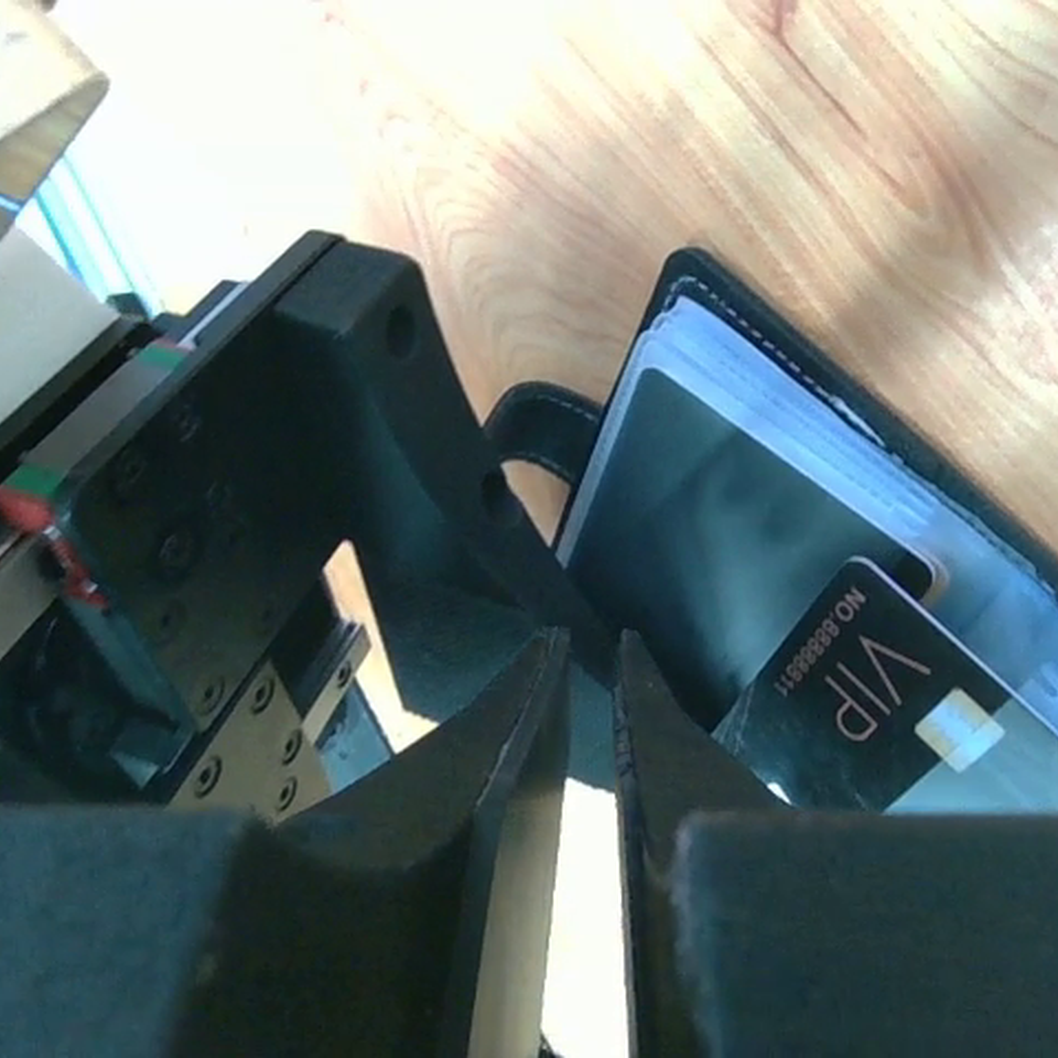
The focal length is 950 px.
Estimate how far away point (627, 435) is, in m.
0.16
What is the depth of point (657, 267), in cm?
16.8
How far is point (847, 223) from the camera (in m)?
0.14
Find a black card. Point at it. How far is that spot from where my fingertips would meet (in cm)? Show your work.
Where the fingertips would meet: at (586, 648), depth ≈ 14.9 cm
Black card: at (869, 704), depth ≈ 13.7 cm
Forward = object depth - fingertip depth = 13.7 - 14.9 = -1.2 cm
Right of the fingertips ≈ 4.1 cm
Down from the fingertips ≈ 0.7 cm
Total distance = sqrt(forward^2 + right^2 + down^2) = sqrt((-1.2)^2 + 4.1^2 + 0.7^2) = 4.3 cm
